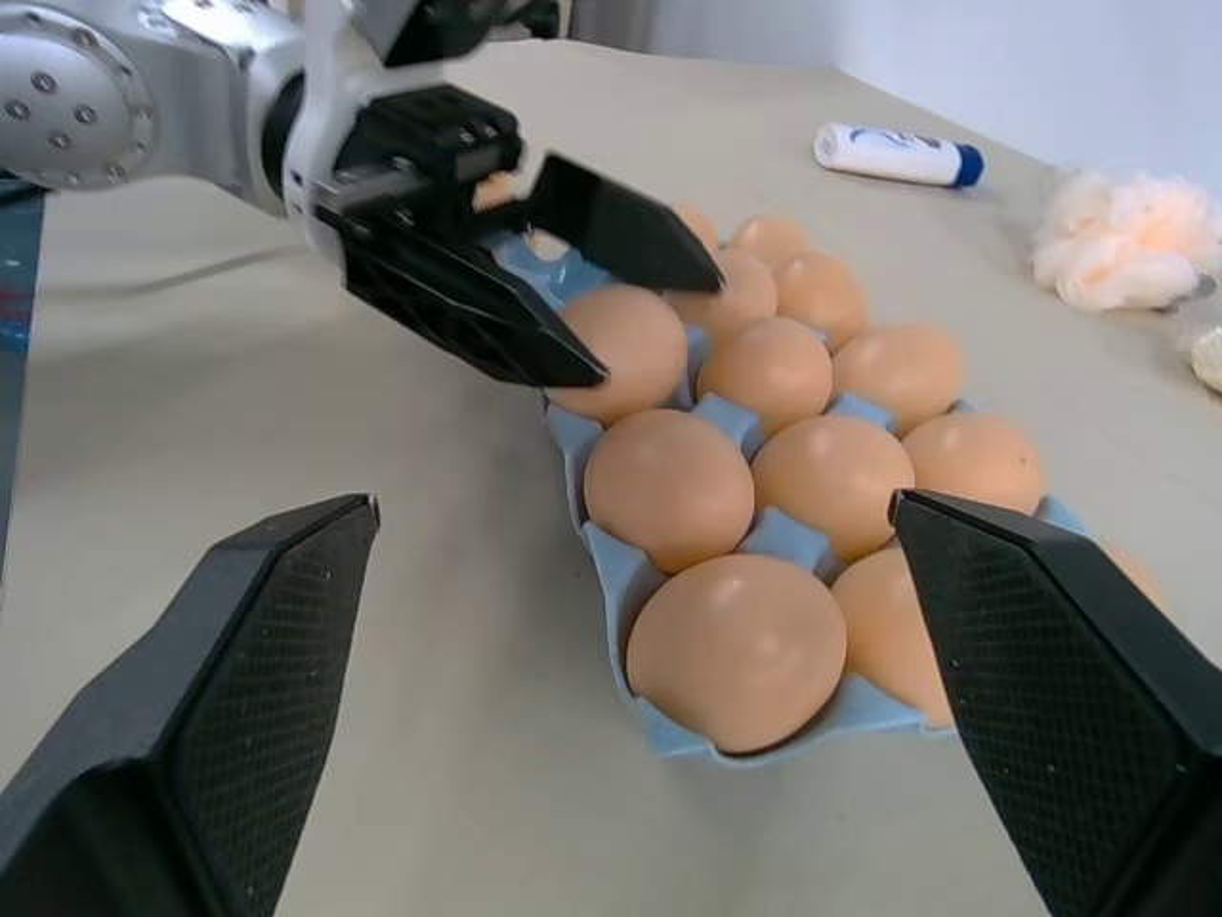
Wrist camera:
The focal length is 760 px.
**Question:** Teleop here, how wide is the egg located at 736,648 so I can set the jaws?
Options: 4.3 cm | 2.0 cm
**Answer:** 4.3 cm

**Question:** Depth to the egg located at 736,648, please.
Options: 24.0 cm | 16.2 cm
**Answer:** 16.2 cm

